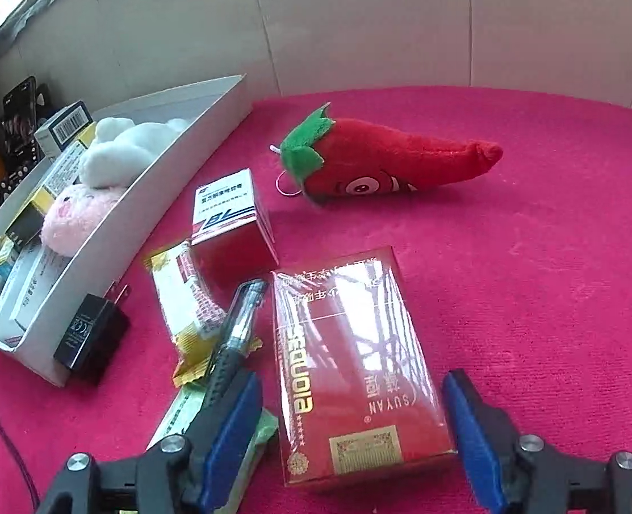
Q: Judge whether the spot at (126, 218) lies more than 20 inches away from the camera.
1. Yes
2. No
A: 2
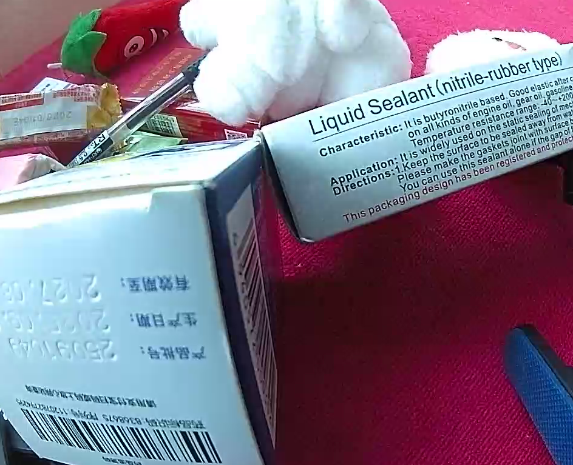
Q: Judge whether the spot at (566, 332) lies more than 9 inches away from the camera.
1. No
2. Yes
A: 1
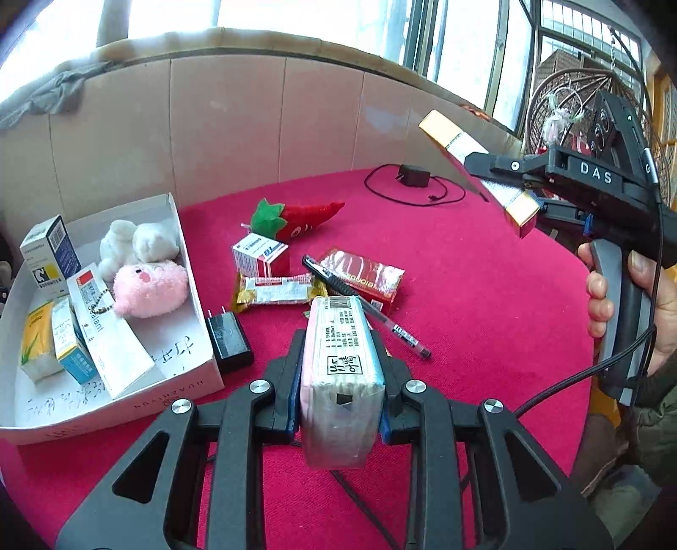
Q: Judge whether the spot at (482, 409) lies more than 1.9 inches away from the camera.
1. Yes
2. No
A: 1
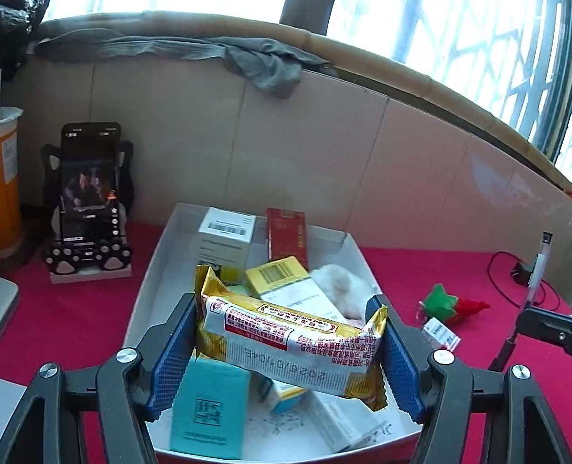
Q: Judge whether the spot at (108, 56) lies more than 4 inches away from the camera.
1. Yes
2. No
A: 1
